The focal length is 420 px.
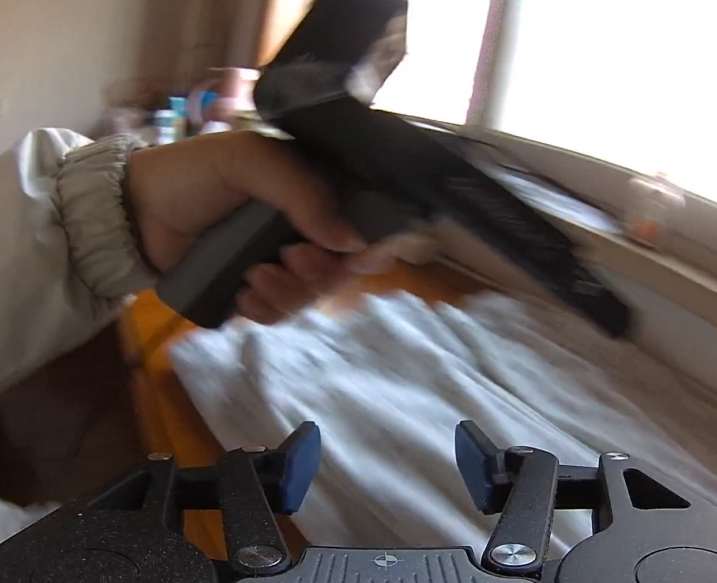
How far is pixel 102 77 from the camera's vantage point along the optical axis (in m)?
1.418

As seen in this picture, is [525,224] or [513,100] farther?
[513,100]

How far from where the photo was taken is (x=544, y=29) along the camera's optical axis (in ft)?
1.758

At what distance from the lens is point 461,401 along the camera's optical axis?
23.4 centimetres

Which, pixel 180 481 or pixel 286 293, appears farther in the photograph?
pixel 286 293

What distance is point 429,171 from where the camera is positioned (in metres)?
0.130

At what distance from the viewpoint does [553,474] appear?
7.6cm

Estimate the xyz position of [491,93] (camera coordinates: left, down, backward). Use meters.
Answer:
(-0.212, -0.331, -0.626)

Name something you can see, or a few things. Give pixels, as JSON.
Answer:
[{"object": "cream sleeve", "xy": [23, 250]}]

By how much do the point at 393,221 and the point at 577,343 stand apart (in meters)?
0.259

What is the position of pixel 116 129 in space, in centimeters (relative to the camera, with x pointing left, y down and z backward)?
(99.6, -68.4, -146.1)

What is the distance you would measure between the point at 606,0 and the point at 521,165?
12.13 inches

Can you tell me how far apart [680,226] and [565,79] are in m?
0.315

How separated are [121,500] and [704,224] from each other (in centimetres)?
47.2

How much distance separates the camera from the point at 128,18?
135.4cm

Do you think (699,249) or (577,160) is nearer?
(699,249)

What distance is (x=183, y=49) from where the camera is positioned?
1545 mm

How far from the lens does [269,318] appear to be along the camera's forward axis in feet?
0.591
